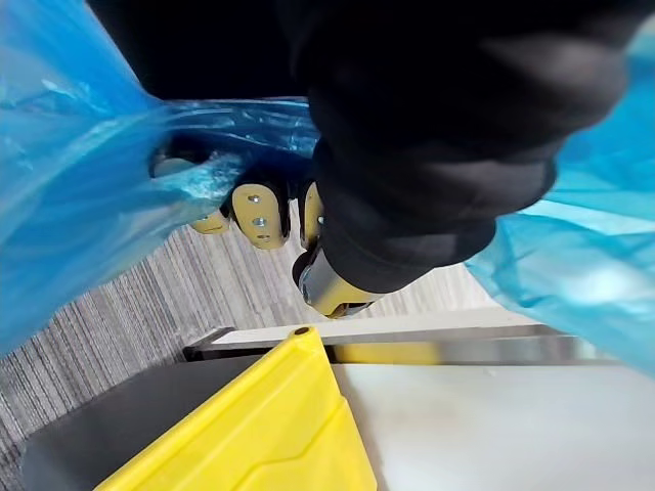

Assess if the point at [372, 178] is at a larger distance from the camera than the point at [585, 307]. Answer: No.
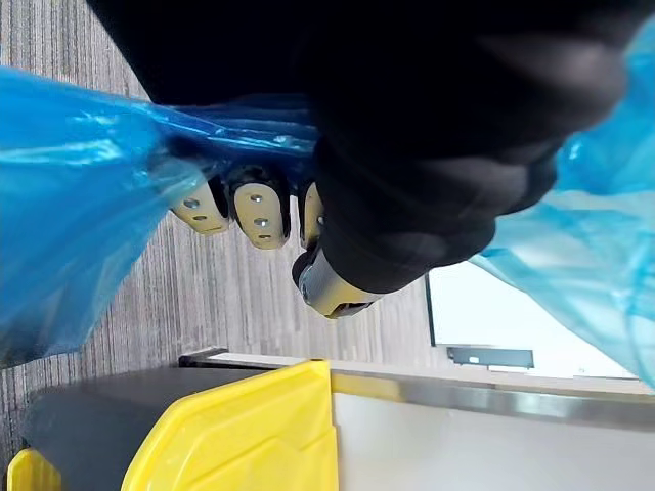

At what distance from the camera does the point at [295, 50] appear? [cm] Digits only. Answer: 6.0
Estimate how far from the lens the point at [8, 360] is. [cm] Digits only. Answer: 13.4
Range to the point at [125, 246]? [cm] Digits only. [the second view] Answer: 11.2
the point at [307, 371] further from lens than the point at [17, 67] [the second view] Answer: No.
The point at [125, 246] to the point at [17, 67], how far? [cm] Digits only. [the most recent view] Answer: 70.2
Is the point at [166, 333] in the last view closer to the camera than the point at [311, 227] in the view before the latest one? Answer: No.
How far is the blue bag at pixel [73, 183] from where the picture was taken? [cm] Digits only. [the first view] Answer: 9.5
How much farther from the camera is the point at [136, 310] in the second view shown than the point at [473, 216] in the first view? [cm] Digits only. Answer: 59.2
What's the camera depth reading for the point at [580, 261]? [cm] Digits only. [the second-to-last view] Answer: 12.4
